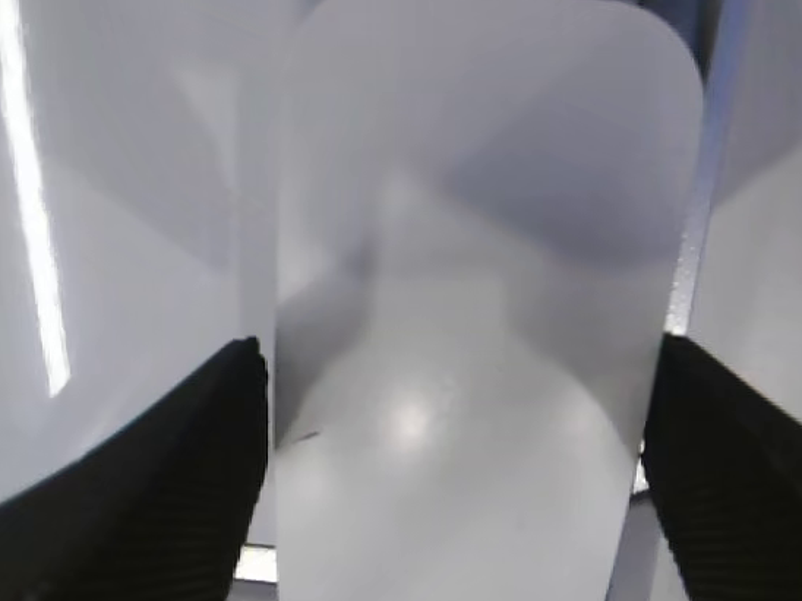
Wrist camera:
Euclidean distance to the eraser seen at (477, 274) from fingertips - 1.0in
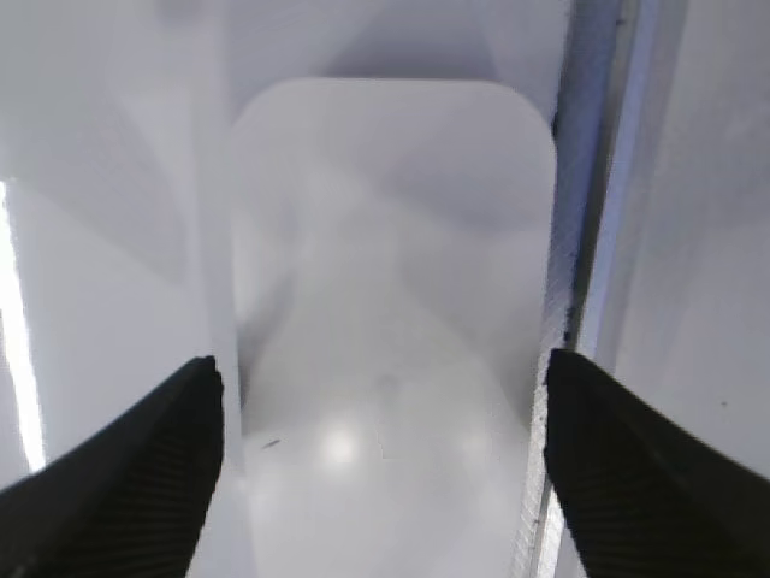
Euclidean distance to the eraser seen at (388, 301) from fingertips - 0.7in
